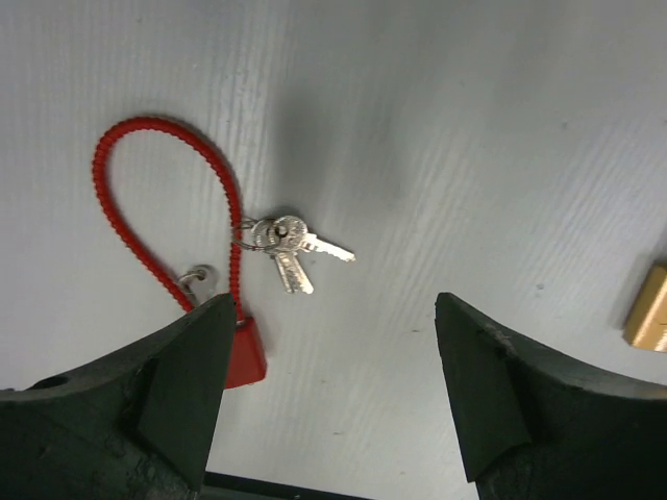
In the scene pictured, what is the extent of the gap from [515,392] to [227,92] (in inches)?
5.96

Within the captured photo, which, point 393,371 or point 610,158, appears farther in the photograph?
point 393,371

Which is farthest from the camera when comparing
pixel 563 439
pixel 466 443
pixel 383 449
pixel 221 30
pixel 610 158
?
pixel 383 449

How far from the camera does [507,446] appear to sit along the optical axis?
8.6 cm

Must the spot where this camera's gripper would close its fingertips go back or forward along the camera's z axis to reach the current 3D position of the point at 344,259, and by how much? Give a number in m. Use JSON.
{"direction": "forward", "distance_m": 0.052}

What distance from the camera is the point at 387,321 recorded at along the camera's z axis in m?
0.218

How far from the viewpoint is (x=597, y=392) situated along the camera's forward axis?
6.1 cm

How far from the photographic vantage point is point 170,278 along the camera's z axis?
20.5cm

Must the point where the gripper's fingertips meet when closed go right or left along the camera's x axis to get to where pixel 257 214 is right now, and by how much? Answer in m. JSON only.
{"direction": "left", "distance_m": 0.036}

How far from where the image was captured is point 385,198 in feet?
0.615

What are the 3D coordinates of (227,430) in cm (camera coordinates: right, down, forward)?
(-7.1, 11.6, 25.7)

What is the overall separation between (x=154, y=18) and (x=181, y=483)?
16.1cm

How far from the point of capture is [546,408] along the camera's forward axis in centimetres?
7.0

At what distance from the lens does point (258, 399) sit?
0.245 metres

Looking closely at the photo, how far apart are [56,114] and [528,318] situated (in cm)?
24.6

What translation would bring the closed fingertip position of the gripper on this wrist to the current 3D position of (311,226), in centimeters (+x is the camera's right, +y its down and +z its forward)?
(-1.1, -3.0, 4.5)

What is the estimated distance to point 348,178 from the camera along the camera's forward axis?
18.3cm

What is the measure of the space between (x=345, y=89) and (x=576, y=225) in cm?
12.6

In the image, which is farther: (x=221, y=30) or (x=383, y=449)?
(x=383, y=449)

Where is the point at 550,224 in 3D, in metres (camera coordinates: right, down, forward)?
(0.100, -0.012, 0.192)

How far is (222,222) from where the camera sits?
7.61 inches

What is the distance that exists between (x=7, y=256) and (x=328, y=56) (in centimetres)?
18.7

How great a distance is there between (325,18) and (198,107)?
2.50 inches

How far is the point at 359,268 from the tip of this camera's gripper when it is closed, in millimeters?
57

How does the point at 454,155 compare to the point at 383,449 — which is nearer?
the point at 454,155

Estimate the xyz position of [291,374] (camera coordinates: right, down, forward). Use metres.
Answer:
(-0.028, 0.073, 0.235)

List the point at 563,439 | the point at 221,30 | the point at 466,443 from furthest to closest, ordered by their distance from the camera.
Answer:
the point at 221,30, the point at 466,443, the point at 563,439
